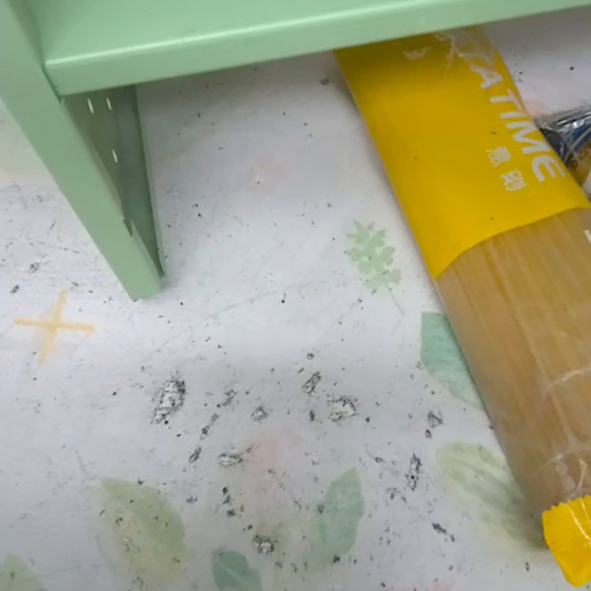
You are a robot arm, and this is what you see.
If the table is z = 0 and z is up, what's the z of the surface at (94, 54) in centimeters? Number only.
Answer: 12.5
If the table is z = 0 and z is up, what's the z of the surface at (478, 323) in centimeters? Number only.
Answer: 1.9
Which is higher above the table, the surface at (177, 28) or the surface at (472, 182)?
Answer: surface at (177, 28)
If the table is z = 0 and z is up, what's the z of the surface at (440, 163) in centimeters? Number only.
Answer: 2.7
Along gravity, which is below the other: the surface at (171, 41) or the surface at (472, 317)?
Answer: surface at (472, 317)
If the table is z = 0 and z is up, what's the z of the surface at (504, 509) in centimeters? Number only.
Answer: 0.0
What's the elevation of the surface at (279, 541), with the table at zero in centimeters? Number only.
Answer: 0.0
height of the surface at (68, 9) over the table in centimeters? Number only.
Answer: 12.6
